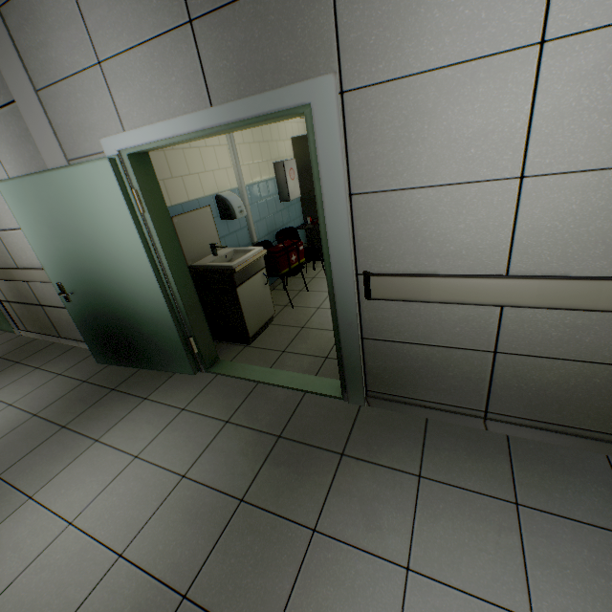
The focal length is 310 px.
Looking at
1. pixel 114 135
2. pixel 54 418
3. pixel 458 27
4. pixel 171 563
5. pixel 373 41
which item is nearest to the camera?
pixel 458 27

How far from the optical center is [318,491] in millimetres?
1903

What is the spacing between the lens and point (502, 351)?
1814 mm

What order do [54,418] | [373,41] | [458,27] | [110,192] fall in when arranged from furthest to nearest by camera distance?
[54,418]
[110,192]
[373,41]
[458,27]

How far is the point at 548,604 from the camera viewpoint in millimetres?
1312

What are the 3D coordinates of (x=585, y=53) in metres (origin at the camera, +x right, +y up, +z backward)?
(1.05, 0.95, -1.15)

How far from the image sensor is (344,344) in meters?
2.24

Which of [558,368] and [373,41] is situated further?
[558,368]

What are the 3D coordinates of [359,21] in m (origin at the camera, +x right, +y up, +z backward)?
(0.24, 1.28, -1.38)

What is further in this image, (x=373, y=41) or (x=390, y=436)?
(x=390, y=436)

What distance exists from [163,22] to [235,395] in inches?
105

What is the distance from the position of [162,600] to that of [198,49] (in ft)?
9.60

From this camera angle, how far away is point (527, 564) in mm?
1440

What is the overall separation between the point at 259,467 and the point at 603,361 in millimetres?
2124

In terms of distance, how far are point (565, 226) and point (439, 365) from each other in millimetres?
1033

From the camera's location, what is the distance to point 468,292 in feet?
5.55

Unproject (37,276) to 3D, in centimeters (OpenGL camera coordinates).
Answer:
(-320, 35, -365)

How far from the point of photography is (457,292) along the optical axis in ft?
5.63

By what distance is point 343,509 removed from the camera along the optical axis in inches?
70.3

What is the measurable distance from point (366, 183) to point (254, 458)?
196cm

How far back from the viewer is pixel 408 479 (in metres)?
1.88

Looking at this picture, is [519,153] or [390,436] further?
[390,436]

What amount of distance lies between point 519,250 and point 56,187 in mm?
3361
